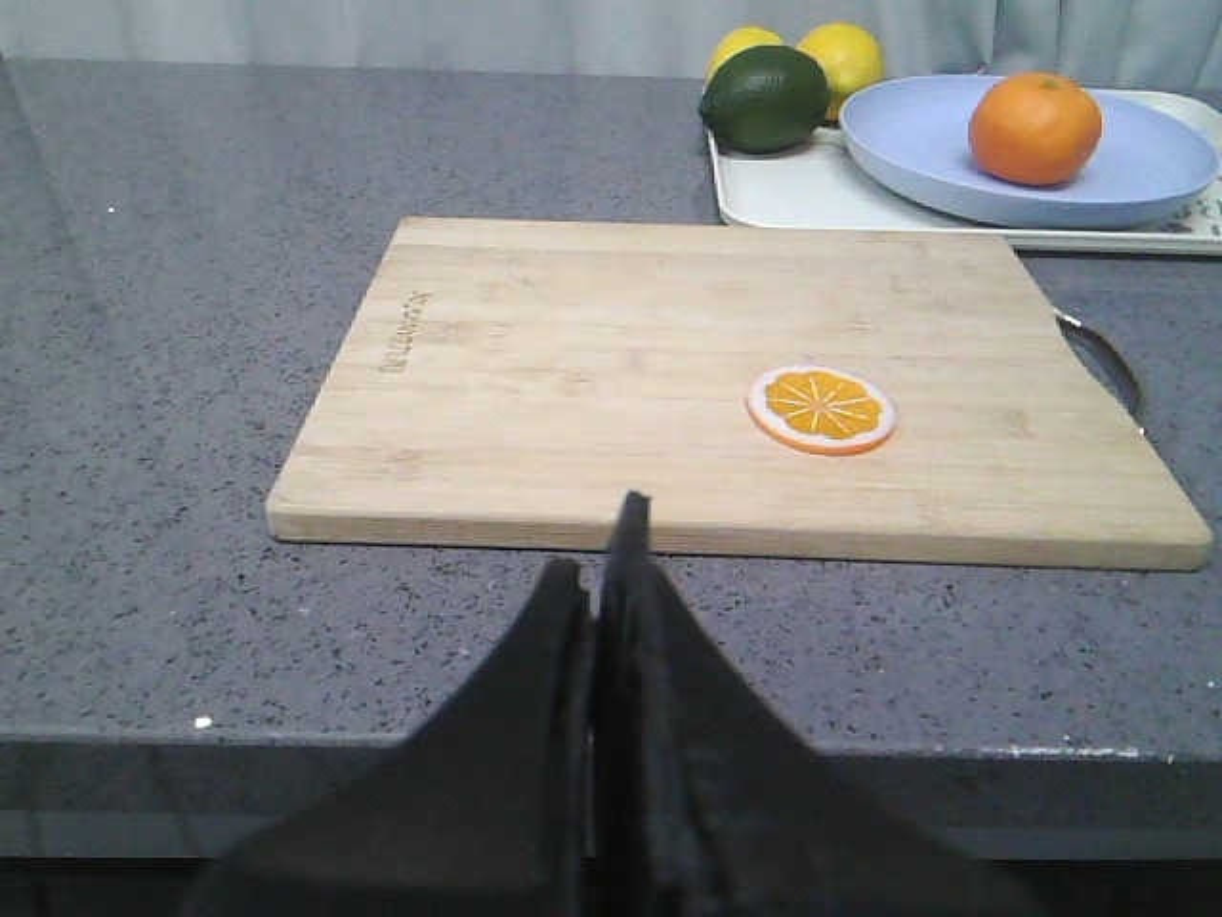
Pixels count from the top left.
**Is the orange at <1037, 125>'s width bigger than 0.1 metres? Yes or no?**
No.

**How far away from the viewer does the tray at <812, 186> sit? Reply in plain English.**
From the lens, the tray at <812, 186> is about 0.605 metres away.

